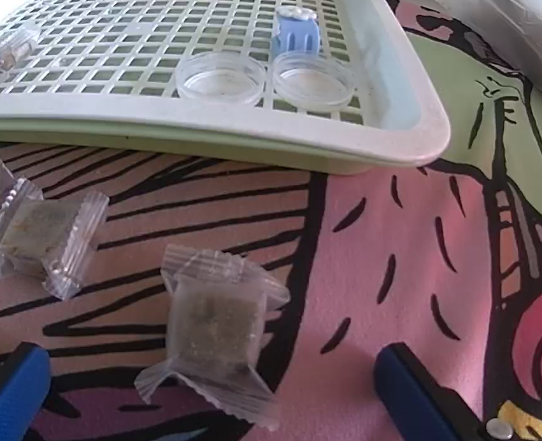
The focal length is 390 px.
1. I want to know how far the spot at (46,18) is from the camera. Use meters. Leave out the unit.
0.233
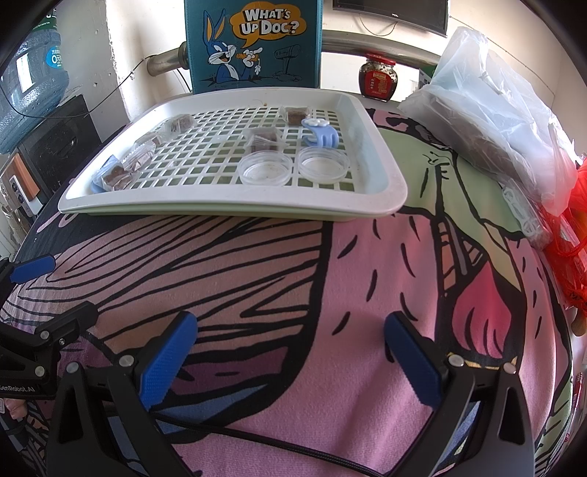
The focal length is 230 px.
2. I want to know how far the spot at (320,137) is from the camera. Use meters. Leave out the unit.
0.172
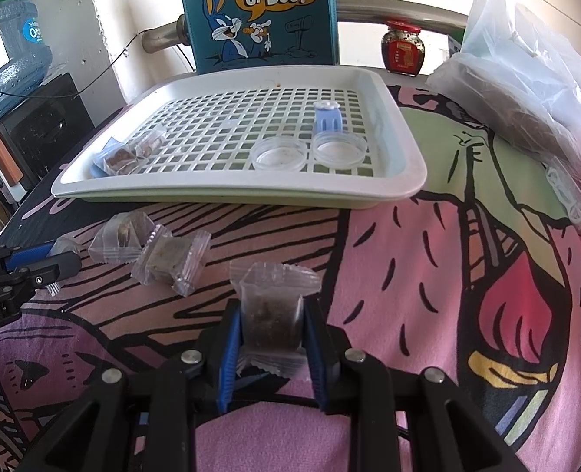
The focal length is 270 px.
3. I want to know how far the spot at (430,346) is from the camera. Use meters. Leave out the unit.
0.110
